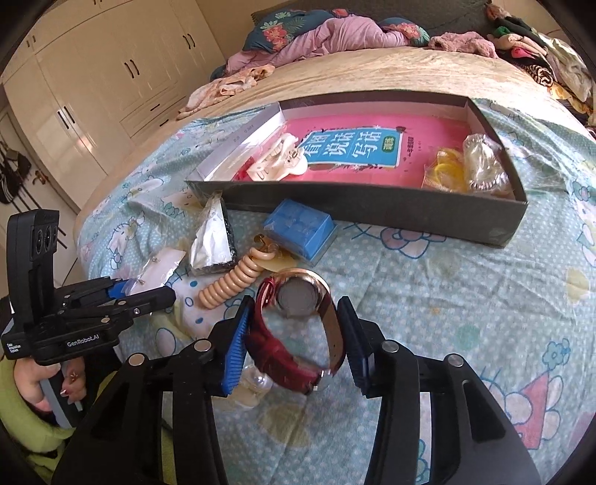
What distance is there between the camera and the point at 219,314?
0.160 m

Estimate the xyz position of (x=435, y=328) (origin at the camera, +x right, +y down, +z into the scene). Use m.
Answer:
(0.078, 0.049, 0.107)

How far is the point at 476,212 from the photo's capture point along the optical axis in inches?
4.18

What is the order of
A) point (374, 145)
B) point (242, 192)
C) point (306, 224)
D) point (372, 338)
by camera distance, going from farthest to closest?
1. point (374, 145)
2. point (242, 192)
3. point (306, 224)
4. point (372, 338)

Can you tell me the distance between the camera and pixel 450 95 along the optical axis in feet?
0.674

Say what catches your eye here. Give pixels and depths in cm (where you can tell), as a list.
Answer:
- rose-gold wristwatch (298, 325): 13.7 cm
- dark open cardboard tray (373, 205): 14.2 cm
- beige coiled hair tie (233, 280)
- small blue plastic box (300, 228): 14.8 cm

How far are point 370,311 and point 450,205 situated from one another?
80 millimetres

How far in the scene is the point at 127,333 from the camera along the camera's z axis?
185 millimetres

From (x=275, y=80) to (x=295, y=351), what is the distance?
0.911 m

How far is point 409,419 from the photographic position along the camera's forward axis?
0.041 meters

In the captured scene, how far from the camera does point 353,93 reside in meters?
0.276

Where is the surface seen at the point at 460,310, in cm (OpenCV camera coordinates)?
(9.6, 4.0, 10.6)

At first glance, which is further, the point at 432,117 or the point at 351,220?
the point at 432,117

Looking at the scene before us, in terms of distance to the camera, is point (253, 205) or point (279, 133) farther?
point (279, 133)

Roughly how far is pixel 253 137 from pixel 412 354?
0.320 m

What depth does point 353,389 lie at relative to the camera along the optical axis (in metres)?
0.102

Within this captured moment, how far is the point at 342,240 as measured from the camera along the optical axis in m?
0.160

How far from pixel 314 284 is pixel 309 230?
37 mm
